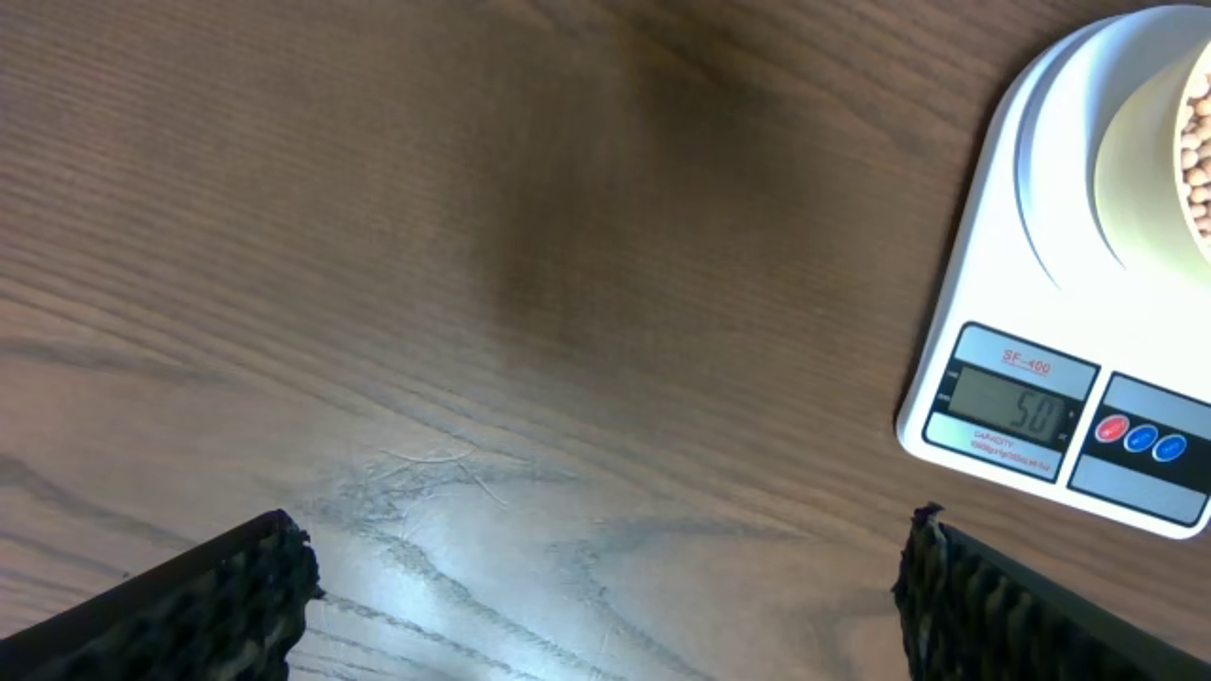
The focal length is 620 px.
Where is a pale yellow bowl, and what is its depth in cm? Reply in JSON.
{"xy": [1145, 218], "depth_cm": 22.8}
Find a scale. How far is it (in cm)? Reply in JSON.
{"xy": [1056, 398], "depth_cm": 26.4}
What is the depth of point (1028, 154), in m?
0.253
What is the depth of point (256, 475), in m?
0.248
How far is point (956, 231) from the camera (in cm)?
28.2
